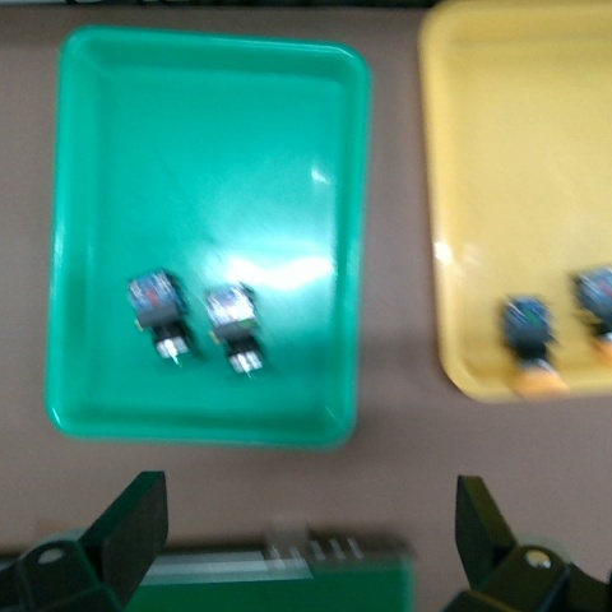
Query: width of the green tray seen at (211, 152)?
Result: About 0.250 meters across.
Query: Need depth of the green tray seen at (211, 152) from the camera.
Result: Estimated at 0.429 meters.
